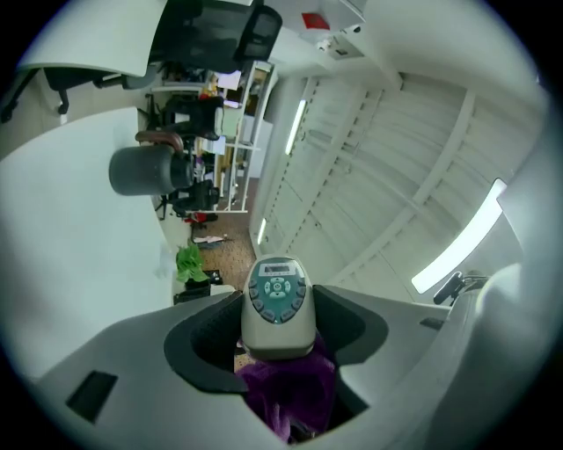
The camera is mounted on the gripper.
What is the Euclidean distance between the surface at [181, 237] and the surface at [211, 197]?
2.51 meters
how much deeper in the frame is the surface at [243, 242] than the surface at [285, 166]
1.68 meters
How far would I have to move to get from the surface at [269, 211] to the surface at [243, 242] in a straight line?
1.77 meters
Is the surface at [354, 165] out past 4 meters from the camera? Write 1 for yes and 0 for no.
0
